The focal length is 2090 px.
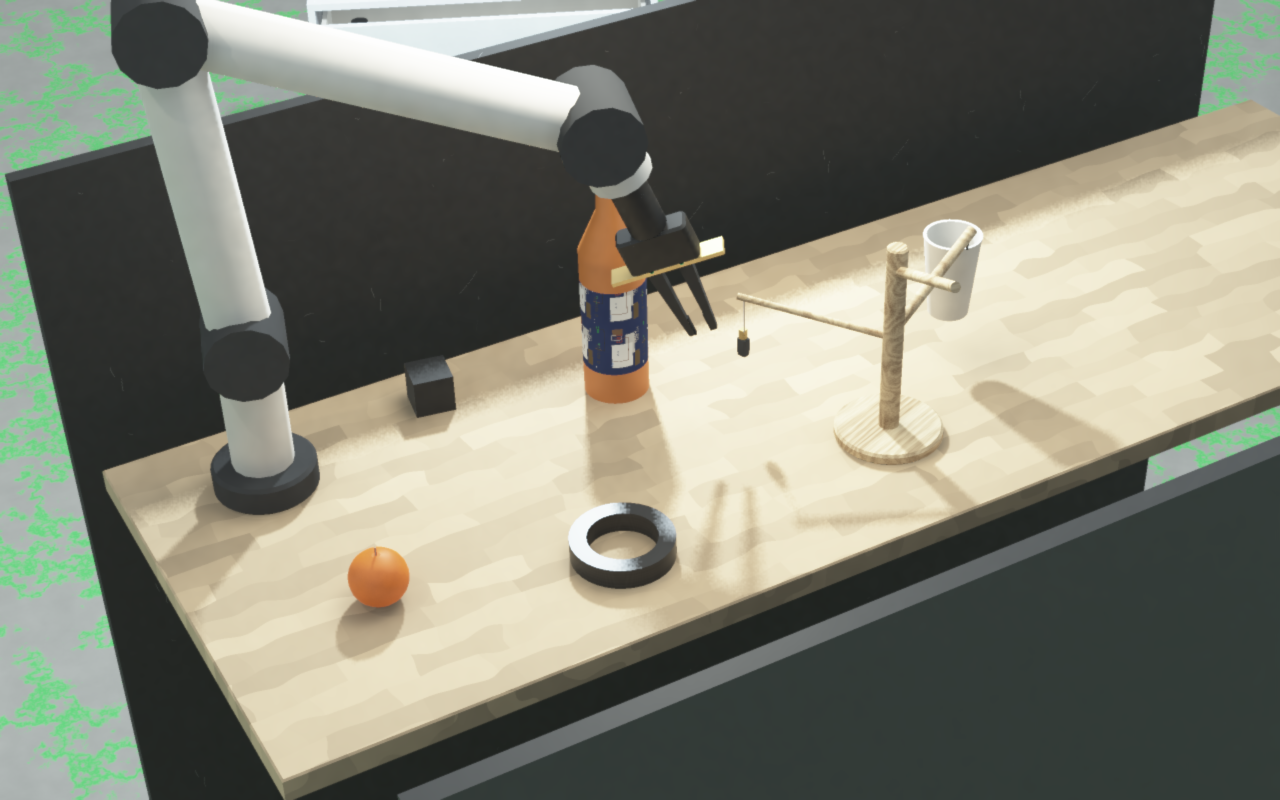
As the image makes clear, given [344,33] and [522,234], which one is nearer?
[344,33]

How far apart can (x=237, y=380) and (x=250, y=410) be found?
0.172 feet

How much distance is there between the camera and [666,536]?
217.9 cm

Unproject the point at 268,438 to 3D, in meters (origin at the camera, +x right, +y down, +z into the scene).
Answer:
(-0.396, 0.041, 2.236)

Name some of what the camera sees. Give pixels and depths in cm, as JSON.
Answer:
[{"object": "bottle", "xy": [611, 315], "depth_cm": 234.5}]

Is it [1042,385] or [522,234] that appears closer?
[1042,385]

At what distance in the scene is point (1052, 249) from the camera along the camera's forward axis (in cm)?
266.5

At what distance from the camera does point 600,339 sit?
2.368 m

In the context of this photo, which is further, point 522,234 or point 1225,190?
point 1225,190

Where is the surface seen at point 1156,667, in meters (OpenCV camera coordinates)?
(0.461, 0.239, 1.869)

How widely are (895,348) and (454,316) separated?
612mm

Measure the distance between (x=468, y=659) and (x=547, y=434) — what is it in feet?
1.237

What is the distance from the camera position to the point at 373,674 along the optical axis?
205.5 cm

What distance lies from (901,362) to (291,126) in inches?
28.85

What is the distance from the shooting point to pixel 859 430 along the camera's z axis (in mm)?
2338

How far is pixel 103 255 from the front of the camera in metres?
2.326

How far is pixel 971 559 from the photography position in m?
3.380

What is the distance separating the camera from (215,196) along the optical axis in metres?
2.061
